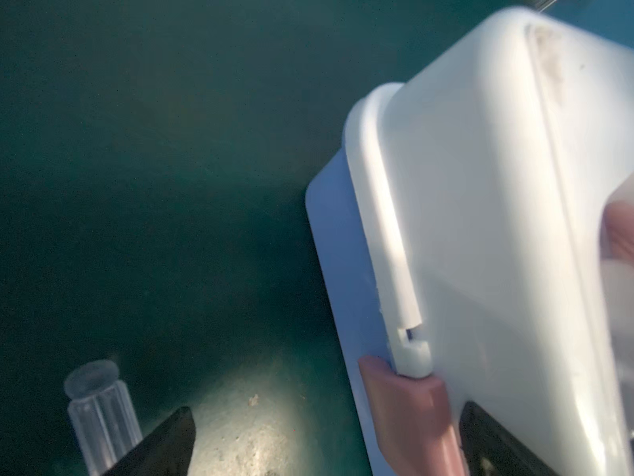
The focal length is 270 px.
- How far is the pink latch at (406, 407) from me, looking through this camera? I need it in cm. Leave out the unit.
= 9.4
- How far is the point at (134, 344) from me, looking through this camera? I need it in cm. Leave out the unit.
= 11.5
- Give me the range from the camera to the point at (160, 238). I need it in cm. Leave out the unit.
= 12.6
